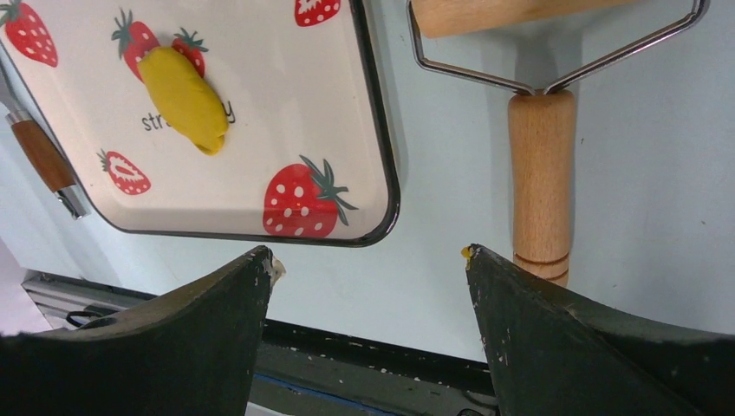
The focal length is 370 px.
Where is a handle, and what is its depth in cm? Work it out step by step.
Pixel: (542, 114)
Edges: (514, 188), (569, 188)
Apparent size = 569 − 514 = 55 px
Actual size ≈ 2.5 cm
Distance = focal length × actual size ÷ apparent size = 370 × 2.5 ÷ 55 = 16.8 cm
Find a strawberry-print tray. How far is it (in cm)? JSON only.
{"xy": [297, 184], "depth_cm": 27.7}
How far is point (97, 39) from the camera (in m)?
0.30
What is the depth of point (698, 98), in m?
0.16
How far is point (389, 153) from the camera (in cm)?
21.8
